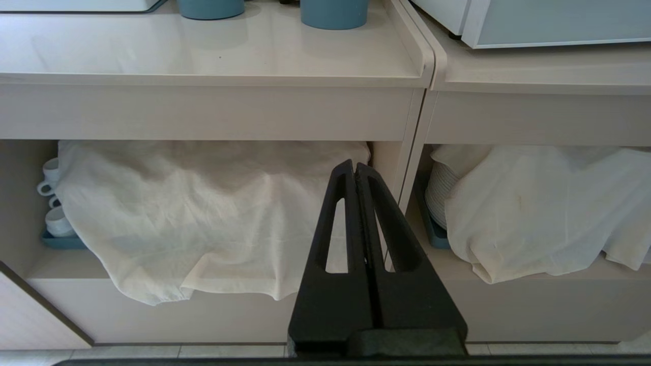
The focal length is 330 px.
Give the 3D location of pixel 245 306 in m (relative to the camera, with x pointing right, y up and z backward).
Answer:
(-0.206, -0.318, -0.845)

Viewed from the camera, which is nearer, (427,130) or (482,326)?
(427,130)

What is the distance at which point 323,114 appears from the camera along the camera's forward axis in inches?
18.31

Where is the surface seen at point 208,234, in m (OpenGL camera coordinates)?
(-0.271, -0.118, -0.760)

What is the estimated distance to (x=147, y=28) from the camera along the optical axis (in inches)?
21.70

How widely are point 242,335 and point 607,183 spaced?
3.220 feet

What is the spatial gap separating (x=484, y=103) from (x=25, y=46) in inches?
26.21

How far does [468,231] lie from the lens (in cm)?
76.1

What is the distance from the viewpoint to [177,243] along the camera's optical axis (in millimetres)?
775

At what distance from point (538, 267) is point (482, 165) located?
1.056 ft

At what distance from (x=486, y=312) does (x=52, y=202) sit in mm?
1155

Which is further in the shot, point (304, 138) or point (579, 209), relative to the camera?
point (579, 209)

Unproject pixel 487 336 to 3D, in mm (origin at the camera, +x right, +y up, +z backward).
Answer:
(492, -467, -993)

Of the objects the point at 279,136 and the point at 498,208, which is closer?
the point at 279,136

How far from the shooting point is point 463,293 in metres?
0.81

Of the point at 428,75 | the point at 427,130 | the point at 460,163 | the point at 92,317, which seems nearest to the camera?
the point at 428,75

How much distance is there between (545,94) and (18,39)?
0.77m

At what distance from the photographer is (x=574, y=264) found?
0.78 m

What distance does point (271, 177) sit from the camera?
0.70 metres

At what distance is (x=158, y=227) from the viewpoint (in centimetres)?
75.0

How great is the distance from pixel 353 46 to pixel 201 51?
0.742 feet

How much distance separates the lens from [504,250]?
0.77 m

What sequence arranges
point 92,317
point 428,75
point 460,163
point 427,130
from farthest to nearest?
point 92,317 → point 460,163 → point 427,130 → point 428,75
